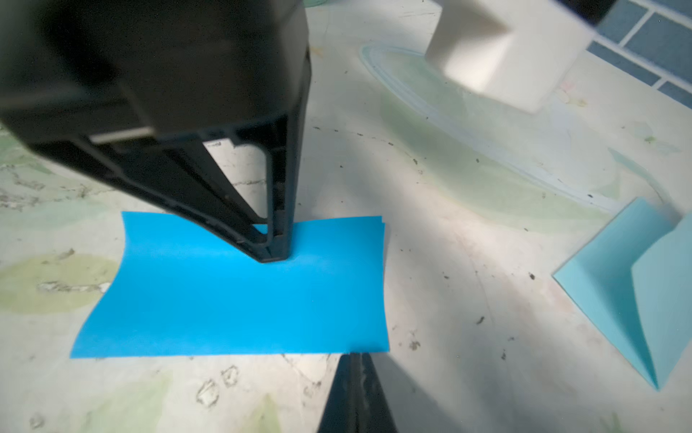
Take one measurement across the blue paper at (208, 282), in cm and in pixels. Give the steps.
Real span ≈ 12.0 cm
Edges: (112, 284), (382, 279)
Span in the image = √((382 - 112)² + (284 - 279)²) = 270 px
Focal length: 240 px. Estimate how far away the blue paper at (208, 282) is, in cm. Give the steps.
Distance = focal length × real span / span in the image = 240 × 12.0 / 270 = 10.7 cm
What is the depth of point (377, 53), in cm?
23.7
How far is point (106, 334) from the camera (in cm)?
9.6
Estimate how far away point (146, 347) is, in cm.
9.5
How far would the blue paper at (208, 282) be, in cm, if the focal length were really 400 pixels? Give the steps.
Distance = focal length × real span / span in the image = 400 × 12.0 / 270 = 17.8 cm
